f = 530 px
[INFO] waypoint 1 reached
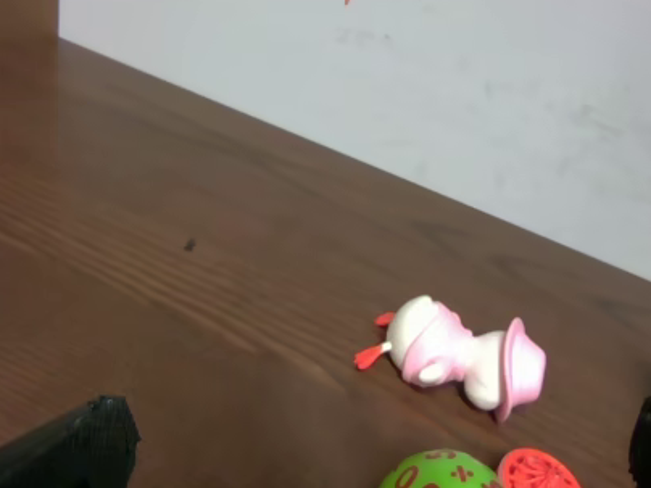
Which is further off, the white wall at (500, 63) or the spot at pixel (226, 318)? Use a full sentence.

In terms of distance to the camera, between the white wall at (500, 63) and the spot at pixel (226, 318) the larger belongs to the white wall at (500, 63).

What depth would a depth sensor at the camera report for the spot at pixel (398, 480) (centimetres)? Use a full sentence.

The spot at pixel (398, 480) lies at roughly 23 centimetres from the camera.

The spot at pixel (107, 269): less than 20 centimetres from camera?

no

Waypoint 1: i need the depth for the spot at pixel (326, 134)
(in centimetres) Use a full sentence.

The image puts the spot at pixel (326, 134) at a depth of 63 centimetres.

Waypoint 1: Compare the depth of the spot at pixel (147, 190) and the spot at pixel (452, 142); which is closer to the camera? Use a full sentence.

Between the spot at pixel (147, 190) and the spot at pixel (452, 142), the lens is nearest to the spot at pixel (147, 190).

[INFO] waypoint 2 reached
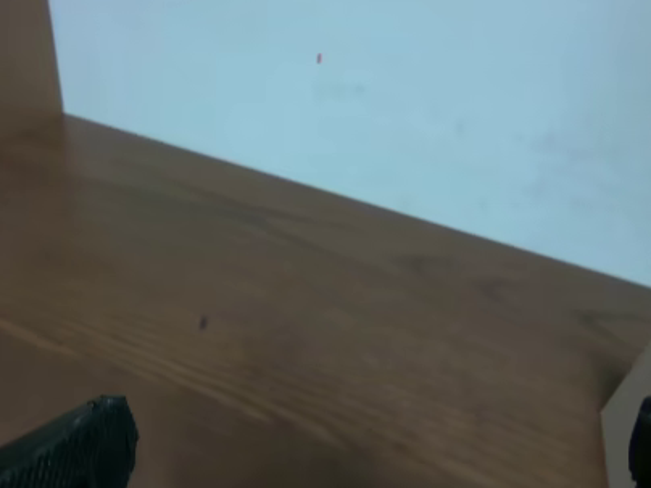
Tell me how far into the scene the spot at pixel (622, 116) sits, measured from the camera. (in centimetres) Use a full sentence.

The spot at pixel (622, 116) lies at roughly 52 centimetres from the camera.

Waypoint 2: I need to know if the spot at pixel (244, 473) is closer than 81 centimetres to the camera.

yes

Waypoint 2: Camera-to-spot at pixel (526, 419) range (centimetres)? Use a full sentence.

The range from the camera to the spot at pixel (526, 419) is 43 centimetres.

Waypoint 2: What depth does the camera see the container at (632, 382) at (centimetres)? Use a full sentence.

The camera sees the container at (632, 382) at a depth of 40 centimetres.

